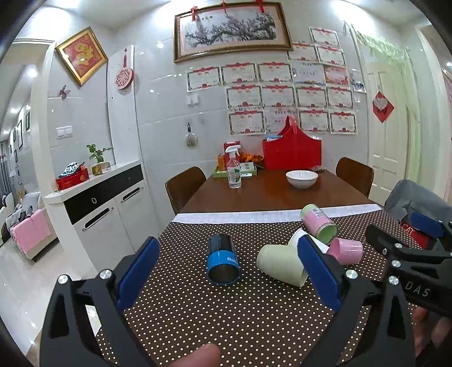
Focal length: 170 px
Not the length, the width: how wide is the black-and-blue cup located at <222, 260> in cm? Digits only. 6.5
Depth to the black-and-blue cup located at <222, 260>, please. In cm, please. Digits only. 32.5
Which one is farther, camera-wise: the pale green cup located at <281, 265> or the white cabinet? white cabinet
